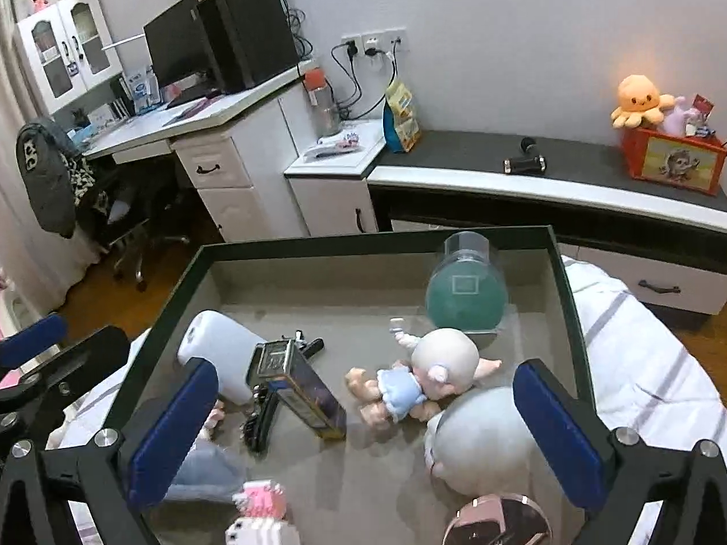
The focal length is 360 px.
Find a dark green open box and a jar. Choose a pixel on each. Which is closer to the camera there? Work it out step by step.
Dark green open box: pixel (370, 242), depth ≈ 25.3 cm
Jar: pixel (465, 288), depth ≈ 20.3 cm
Compare the depths: 20.3 < 25.3
Answer: jar
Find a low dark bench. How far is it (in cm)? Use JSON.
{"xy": [580, 163], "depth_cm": 88.2}
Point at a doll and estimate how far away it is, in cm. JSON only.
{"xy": [416, 380], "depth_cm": 18.9}
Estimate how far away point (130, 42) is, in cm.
148.8
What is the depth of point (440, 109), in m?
1.156
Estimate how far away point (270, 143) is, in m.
1.086
